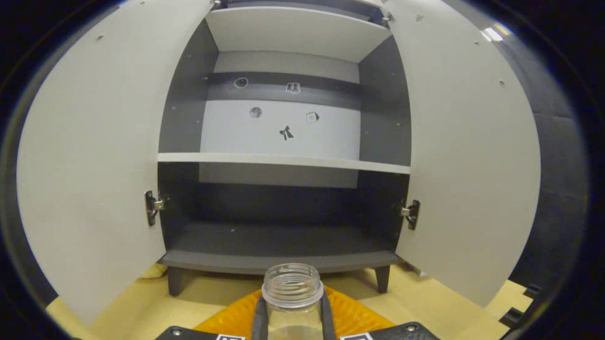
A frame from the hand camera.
Where in the image can you see a matt grey cabinet? (Use "can't see it" if it's out of view.)
Answer:
x=292, y=151
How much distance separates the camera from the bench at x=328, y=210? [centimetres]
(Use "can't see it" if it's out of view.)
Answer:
can't see it
I'd like to know which is nearer the camera: the spot at x=373, y=328 or the spot at x=219, y=170.
Answer:
the spot at x=373, y=328
